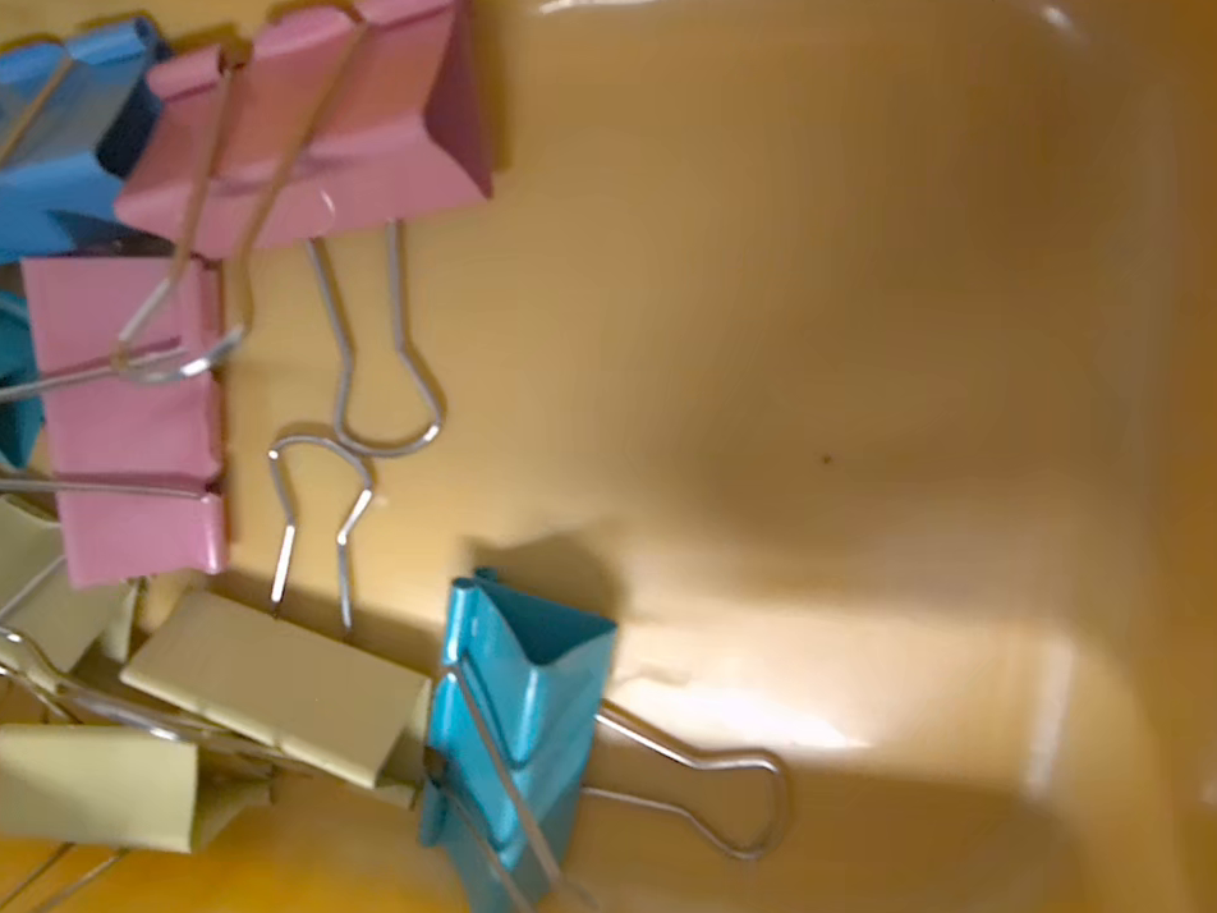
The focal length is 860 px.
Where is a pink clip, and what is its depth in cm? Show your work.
Location: (395, 157)
Endpoints: (141, 158), (475, 80)
Apparent size = sqrt((475 - 141)^2 + (158 - 80)^2) = 343 px
Actual size: about 4.9 cm
Depth = focal length * actual size / apparent size = 860 * 4.9 / 343 = 12.3 cm
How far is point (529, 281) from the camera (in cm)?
12.9
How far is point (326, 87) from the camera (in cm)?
11.7
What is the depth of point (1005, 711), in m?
0.12
